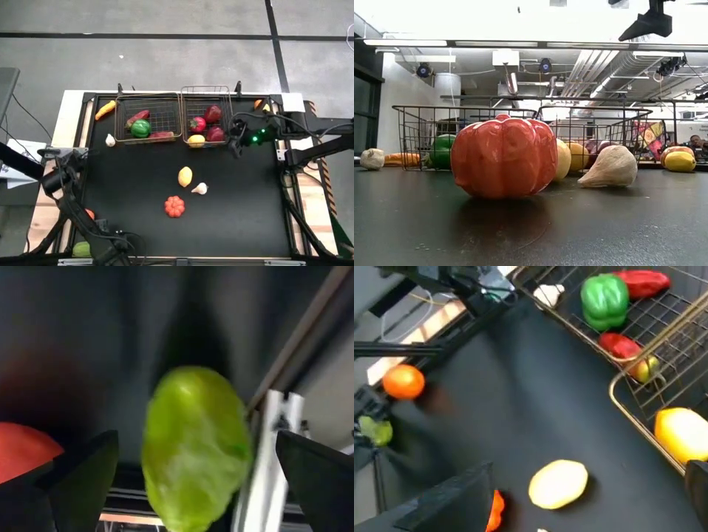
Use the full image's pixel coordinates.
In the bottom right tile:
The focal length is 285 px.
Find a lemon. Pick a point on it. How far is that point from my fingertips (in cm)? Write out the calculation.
Where the fingertips would meet: at (597, 472), depth: about 10.9 cm
Lemon: at (686, 435), depth: about 30.6 cm
Forward = object depth - fingertip depth = 30.6 - 10.9 = 19.7 cm
Right of the fingertips: about 11.6 cm
Down from the fingertips: about -0.6 cm
Total distance = sqrt(forward^2 + right^2 + down^2) = sqrt(19.7^2 + 11.6^2 + (-0.6)^2) = 22.9 cm
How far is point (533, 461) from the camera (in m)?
0.440
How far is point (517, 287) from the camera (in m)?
0.625
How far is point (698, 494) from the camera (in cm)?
9.8
